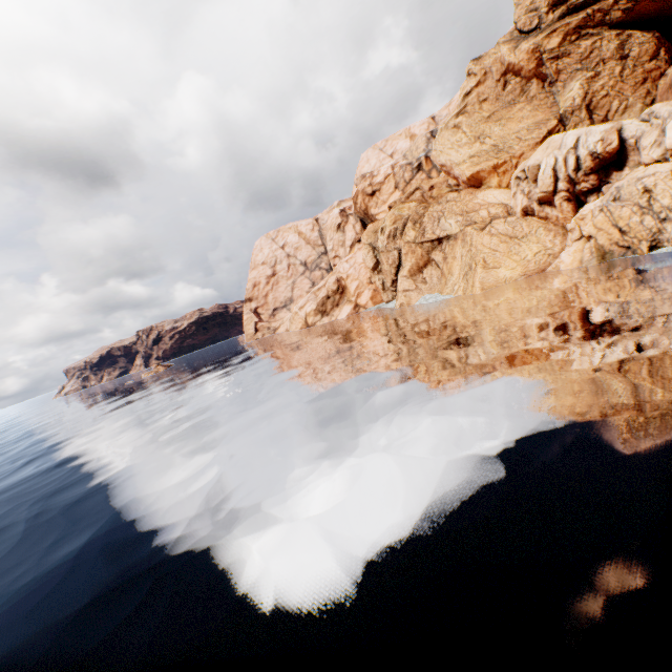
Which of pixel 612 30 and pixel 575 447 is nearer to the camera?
pixel 575 447

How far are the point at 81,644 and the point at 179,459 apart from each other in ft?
34.7

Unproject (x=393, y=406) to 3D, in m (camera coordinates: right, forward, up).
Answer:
(2.63, 15.44, -3.26)

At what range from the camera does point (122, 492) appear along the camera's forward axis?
1645 centimetres

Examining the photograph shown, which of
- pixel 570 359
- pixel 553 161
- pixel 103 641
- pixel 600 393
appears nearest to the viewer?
pixel 103 641

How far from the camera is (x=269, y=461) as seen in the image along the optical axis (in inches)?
563

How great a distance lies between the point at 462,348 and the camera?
20.5m

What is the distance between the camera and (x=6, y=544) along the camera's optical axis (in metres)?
15.2

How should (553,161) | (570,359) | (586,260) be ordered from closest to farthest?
(570,359), (586,260), (553,161)

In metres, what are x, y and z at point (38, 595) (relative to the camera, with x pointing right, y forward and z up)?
(-9.30, 10.50, -8.12)

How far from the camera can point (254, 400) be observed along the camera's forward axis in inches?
990

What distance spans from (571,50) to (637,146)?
12547 millimetres

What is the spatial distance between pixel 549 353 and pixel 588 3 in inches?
1580

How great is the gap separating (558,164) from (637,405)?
36.8 m

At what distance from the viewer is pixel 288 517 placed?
33.0 ft

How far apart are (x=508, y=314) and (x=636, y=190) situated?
17.1 meters

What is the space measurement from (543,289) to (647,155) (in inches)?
643

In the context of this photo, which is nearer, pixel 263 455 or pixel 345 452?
pixel 345 452

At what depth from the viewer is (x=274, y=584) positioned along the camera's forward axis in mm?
7816

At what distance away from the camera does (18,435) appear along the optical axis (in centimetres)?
5666

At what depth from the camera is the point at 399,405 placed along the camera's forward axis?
50.2 feet

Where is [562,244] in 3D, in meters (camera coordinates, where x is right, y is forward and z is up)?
(25.42, 37.75, 10.32)

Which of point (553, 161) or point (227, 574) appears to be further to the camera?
point (553, 161)
